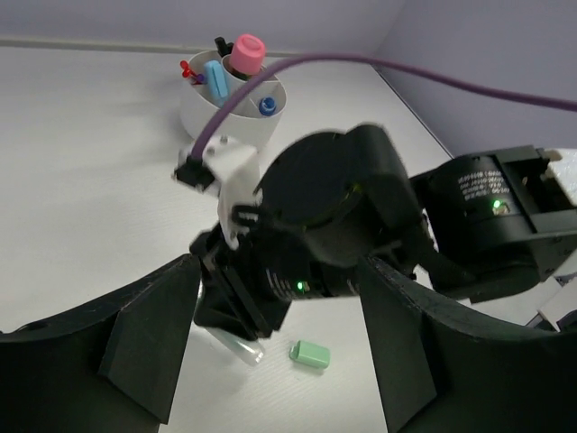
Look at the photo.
How wide should I open the fingers to get around the pink-orange marker near (249, 50)? Answer in cm. Round it.
4 centimetres
For the log: distance between the white divided cup near (245, 124) and the pale green marker near (307, 354)? Answer in cm. Round it.
30 centimetres
Which lies at the greater depth: the white divided cup near (245, 124) or the pale green marker near (307, 354)?
the white divided cup
